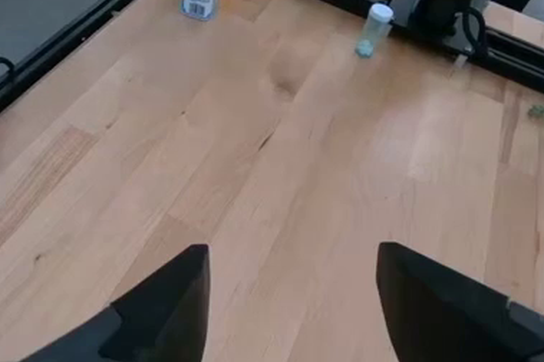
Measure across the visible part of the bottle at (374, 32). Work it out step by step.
Real size ≈ 6.4 cm
Endpoints: (366, 56), (384, 5)
Size in pixels = √((384 - 366)² + (56 - 5)²) = 54 px
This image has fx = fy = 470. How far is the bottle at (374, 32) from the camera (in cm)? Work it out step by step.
Depth = focal length · real size / size in pixels = 470 · 6.4 / 54 = 55.7 cm
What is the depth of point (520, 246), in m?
0.46
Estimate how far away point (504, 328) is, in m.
0.07
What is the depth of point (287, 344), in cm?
35.6
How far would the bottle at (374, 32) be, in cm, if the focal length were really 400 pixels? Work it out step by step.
Depth = focal length · real size / size in pixels = 400 · 6.4 / 54 = 47.4 cm
